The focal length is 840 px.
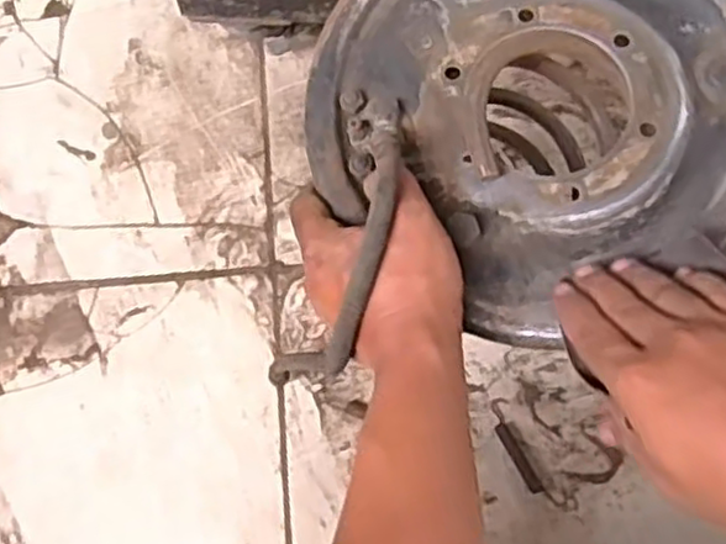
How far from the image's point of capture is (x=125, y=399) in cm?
72.3

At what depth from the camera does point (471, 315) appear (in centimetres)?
43.6

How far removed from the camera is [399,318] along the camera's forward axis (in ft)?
1.337

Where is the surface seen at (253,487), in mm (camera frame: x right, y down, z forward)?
(-90, 174, 709)

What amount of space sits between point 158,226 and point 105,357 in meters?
0.122

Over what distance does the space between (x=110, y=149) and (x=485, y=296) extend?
45.8 cm

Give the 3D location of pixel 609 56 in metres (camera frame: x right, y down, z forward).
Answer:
(0.141, -0.125, 0.471)

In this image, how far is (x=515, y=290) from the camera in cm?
45.1

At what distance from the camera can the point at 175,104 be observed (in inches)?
30.64

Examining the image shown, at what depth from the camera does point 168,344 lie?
0.734m

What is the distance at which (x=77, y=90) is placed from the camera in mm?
779

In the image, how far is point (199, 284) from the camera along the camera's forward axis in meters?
0.745

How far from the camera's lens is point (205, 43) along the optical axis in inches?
31.27

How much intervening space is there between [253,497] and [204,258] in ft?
0.677

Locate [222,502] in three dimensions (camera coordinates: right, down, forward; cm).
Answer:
(-11.5, 18.5, 70.8)

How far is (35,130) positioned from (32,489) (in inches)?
12.49

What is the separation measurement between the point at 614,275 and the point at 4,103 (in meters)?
0.604

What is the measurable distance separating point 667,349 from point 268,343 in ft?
1.421
